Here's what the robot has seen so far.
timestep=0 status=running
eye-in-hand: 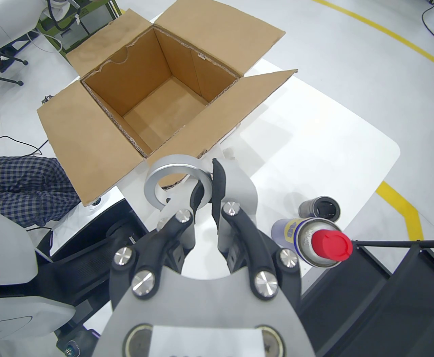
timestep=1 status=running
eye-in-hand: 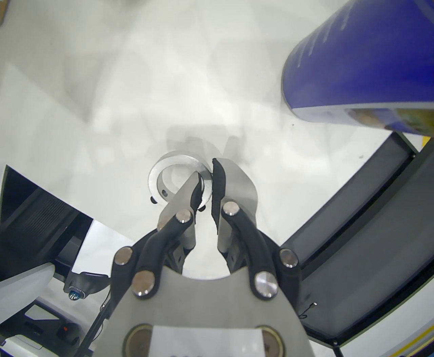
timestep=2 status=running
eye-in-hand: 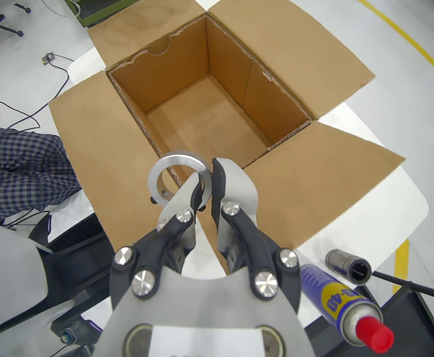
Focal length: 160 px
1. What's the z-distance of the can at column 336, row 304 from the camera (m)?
0.218 meters
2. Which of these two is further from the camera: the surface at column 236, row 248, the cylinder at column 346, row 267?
the cylinder at column 346, row 267
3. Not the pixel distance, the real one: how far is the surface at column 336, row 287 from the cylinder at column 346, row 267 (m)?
0.070 meters
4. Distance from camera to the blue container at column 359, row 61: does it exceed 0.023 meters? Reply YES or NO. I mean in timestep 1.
YES
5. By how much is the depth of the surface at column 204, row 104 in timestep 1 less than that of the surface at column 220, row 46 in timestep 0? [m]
0.182 meters
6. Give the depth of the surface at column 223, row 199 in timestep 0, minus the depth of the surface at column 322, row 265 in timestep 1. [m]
-0.351 meters
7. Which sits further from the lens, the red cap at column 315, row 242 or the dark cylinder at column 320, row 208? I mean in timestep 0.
the dark cylinder
